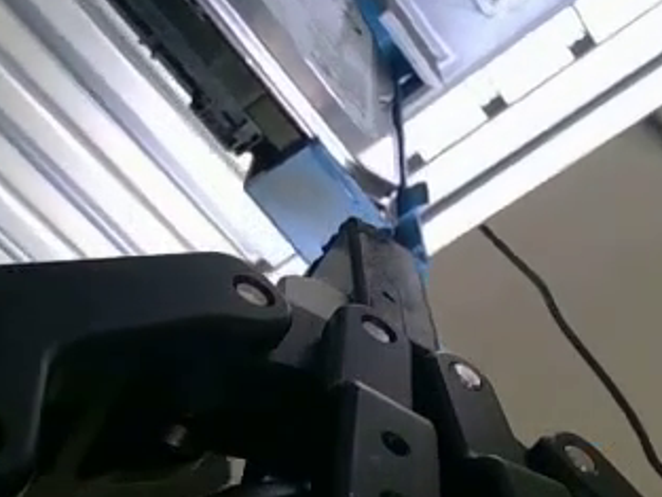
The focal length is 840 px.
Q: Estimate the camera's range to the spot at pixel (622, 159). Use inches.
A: 49.0 inches
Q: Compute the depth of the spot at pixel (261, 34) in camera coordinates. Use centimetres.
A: 17.4 centimetres
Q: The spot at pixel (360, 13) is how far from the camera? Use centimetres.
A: 29.1 centimetres
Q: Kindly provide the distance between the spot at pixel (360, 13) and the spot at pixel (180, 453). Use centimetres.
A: 21.3 centimetres
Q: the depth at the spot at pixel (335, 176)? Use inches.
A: 7.0 inches
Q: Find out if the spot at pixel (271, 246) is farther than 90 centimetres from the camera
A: no
